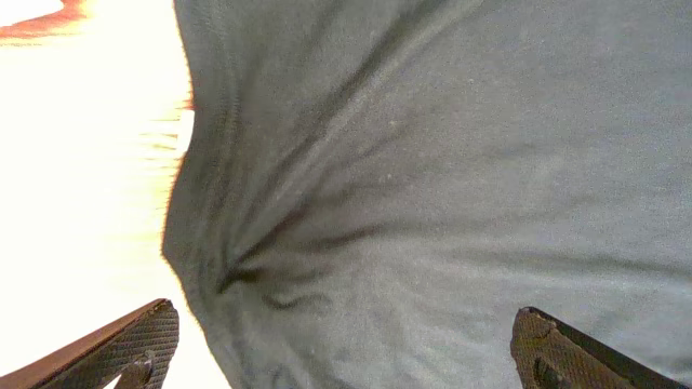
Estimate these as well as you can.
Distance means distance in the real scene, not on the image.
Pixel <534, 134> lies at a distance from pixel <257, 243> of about 19.9 centimeters.
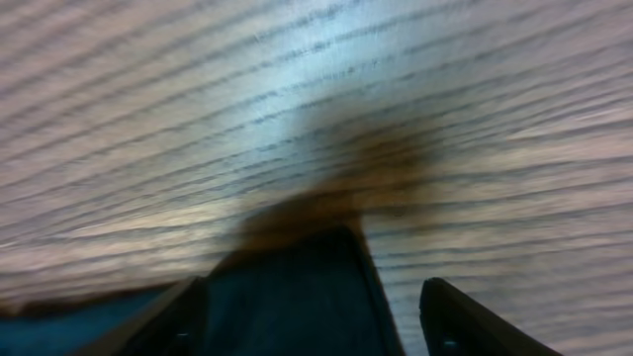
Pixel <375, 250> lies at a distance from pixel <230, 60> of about 8.7 centimeters.
